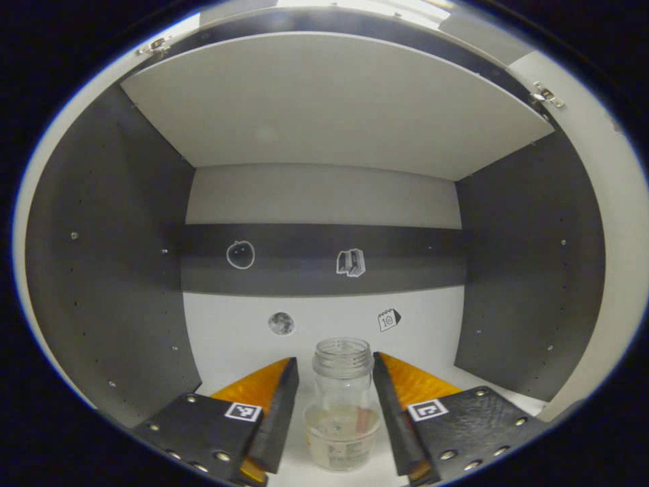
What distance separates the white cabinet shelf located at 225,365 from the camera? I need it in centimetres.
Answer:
29.1 centimetres
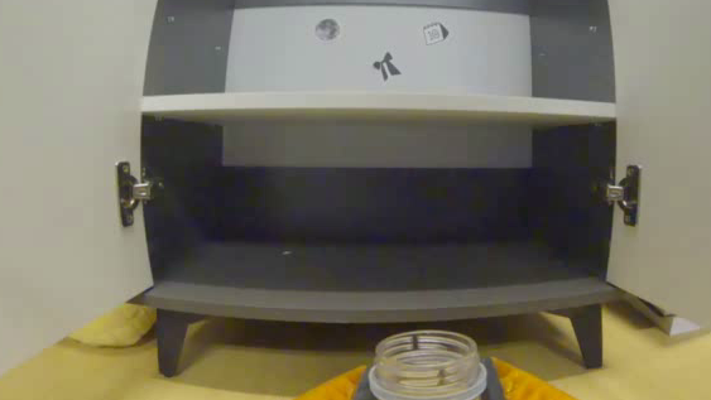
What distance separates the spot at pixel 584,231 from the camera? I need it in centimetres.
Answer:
42.1 centimetres
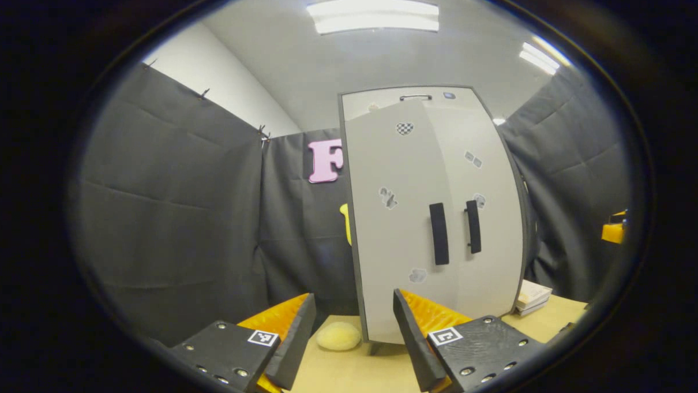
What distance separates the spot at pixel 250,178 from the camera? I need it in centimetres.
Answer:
110.3 centimetres
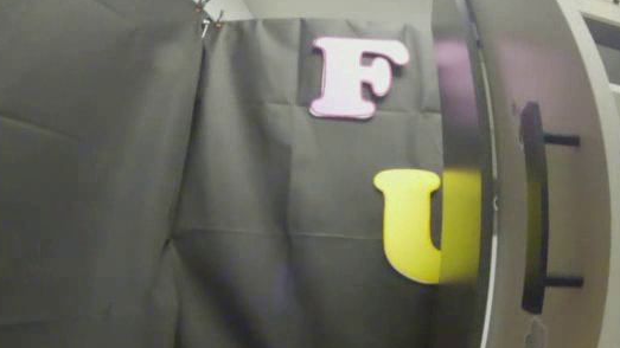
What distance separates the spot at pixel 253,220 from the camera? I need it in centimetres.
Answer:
95.3 centimetres
